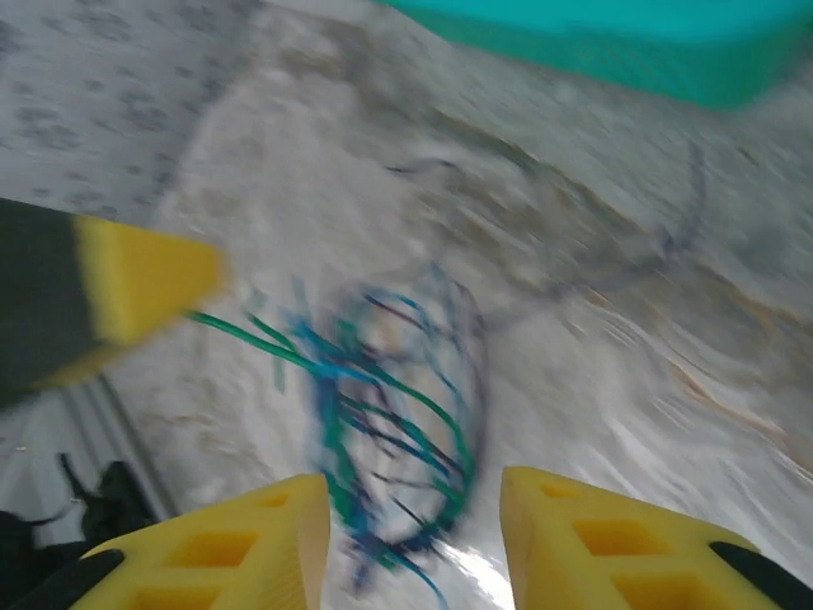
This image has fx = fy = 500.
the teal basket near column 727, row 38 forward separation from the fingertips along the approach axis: 7 cm.
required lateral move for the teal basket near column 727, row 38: Right.
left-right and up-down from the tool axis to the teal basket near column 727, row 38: 8 cm to the right, 8 cm up.
